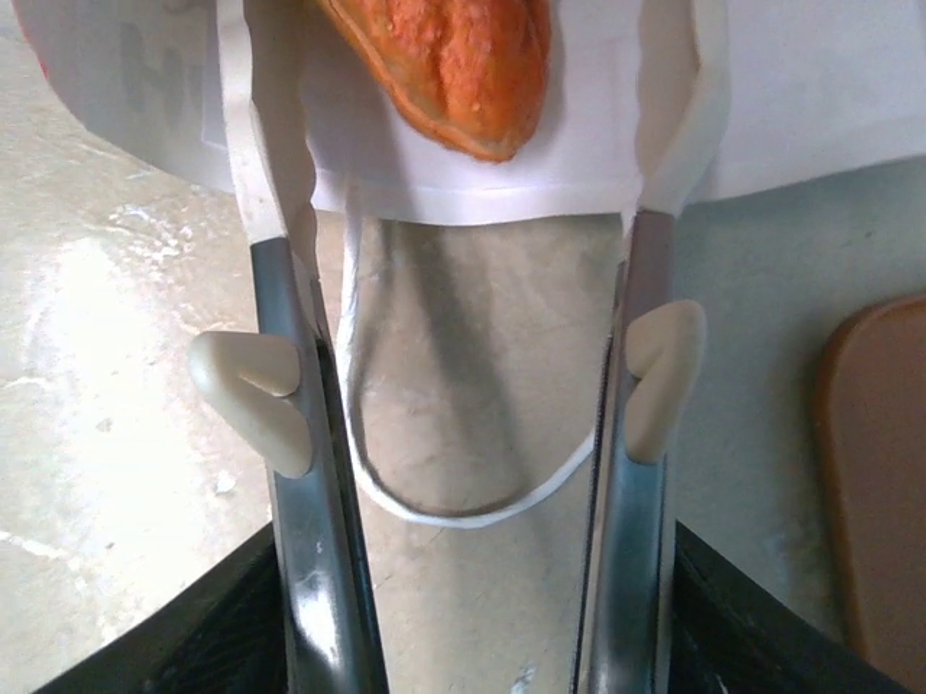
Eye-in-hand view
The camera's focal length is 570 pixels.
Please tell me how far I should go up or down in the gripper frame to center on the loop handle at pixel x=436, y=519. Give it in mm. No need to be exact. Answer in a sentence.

The TCP, moving up or down in the gripper frame to center on the loop handle at pixel x=436, y=519, needs to go 50 millimeters down.

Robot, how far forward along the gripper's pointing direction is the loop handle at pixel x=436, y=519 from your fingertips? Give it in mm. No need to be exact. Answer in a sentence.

The axial distance from the jaws to the loop handle at pixel x=436, y=519 is 54 millimeters.

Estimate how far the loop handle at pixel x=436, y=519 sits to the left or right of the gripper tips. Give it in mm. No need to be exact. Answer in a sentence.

Seen from the wrist camera, the loop handle at pixel x=436, y=519 is offset from the fingertips by 10 millimeters to the left.

